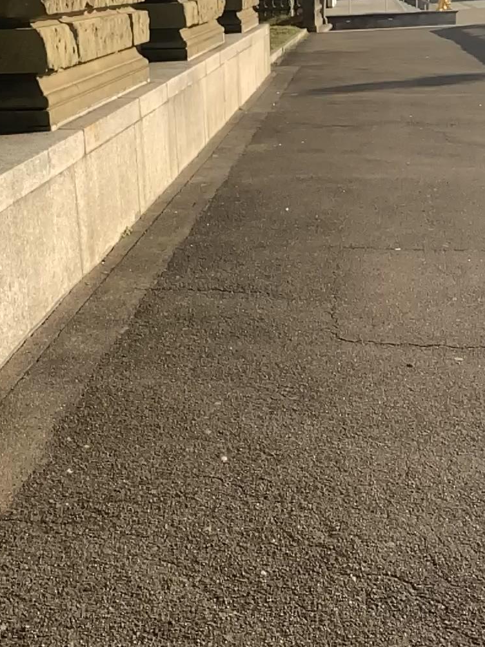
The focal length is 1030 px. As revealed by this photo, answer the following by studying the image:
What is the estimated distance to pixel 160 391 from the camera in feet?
12.2

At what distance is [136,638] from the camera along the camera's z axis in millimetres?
2401

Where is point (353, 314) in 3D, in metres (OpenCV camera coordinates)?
(0.48, -0.04, 4.44)

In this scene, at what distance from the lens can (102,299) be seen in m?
4.59

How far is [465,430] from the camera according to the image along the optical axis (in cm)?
339

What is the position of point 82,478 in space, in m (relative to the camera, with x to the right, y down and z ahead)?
(-0.48, 0.46, 3.10)

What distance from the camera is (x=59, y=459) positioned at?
3.22 m

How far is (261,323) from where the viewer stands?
4.34 meters

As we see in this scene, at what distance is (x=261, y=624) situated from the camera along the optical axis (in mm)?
2459

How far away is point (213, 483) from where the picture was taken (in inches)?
121

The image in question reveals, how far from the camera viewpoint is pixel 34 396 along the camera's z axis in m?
3.67
